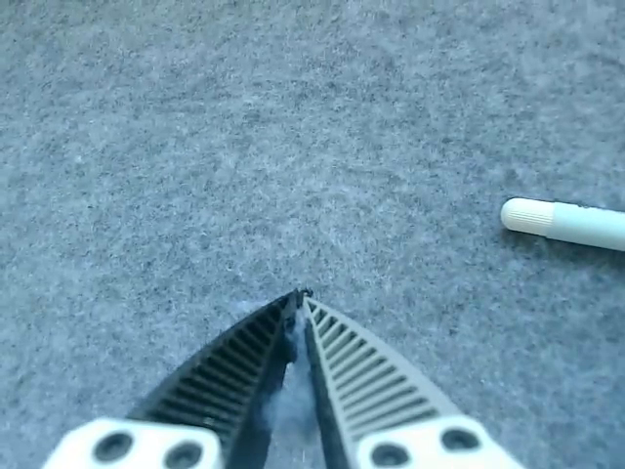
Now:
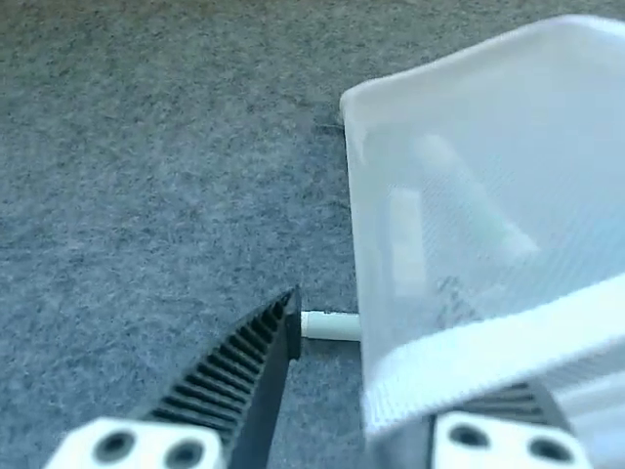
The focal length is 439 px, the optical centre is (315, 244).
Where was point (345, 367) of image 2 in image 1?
[595, 284]
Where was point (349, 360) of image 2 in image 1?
[603, 274]
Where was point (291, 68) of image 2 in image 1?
out of view
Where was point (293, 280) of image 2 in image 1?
[524, 160]
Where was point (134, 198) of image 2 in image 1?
[319, 45]
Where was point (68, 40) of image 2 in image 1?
out of view
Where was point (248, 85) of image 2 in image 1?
out of view
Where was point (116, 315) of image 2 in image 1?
[299, 181]
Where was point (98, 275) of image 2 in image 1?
[279, 134]
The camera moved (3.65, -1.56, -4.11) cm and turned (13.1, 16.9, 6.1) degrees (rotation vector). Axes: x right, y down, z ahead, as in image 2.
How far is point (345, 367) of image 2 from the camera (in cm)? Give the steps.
Match in image 1: (595, 284)
Lens distortion: small
Without the rotation = (595, 284) rotated by (-13.1, -16.9, -6.1) degrees = (452, 356)
Disparity in x = 452 − 345 = 107 px
Pixels from centre = 452 − 315 = 137 px
Depth = (focal length × move right − pixels from centre × move ahead) / disparity = (439 × 3.65 − 137 × (-4.11)) / 107 = (1602.35 − (-563.07)) / 107 = 2165.42 / 107 = 20.2 cm
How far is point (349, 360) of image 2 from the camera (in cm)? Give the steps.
Match in image 1: (603, 274)
Lens distortion: small
Without the rotation = (603, 274) rotated by (-13.1, -16.9, -6.1) degrees = (456, 346)
Disparity in x = 456 − 349 = 107 px
Pixels from centre = 456 − 315 = 141 px
Depth = (focal length × move right − pixels from centre × move ahead) / disparity = (439 × 3.65 − 141 × (-4.11)) / 107 = (1602.35 − (-579.51)) / 107 = 2181.86 / 107 = 20.4 cm
